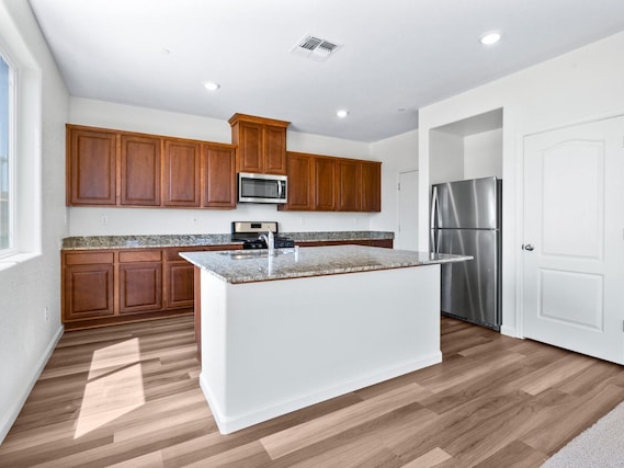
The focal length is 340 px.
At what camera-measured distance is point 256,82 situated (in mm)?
3417

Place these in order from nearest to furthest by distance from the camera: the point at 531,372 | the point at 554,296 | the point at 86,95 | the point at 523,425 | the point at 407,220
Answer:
the point at 523,425 → the point at 531,372 → the point at 554,296 → the point at 86,95 → the point at 407,220

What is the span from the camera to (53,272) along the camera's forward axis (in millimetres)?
2939

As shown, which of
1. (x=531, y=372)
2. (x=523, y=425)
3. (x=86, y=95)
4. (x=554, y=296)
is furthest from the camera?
(x=86, y=95)

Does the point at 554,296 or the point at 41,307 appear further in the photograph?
the point at 554,296

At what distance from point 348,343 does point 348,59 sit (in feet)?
7.72

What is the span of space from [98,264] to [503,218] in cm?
423

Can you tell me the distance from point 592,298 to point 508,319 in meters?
0.75

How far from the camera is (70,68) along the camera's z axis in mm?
3120

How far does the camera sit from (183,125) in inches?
176

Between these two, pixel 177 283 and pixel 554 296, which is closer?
pixel 554 296

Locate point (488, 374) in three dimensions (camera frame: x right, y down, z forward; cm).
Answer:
(128, 102, 246)

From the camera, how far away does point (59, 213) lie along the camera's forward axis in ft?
10.6

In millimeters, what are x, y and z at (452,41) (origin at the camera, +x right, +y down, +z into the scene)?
(1095, -1508, 2651)

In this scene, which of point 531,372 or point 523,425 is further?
point 531,372

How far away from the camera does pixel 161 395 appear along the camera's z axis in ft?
7.03

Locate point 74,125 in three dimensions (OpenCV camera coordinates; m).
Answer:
(-2.51, -1.14, 3.54)

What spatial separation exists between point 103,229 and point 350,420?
142 inches

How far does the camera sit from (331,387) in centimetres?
214

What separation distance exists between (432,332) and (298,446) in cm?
146

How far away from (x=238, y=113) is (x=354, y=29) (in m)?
2.25

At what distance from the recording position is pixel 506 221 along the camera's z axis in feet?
11.1

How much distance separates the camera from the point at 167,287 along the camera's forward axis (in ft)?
12.9
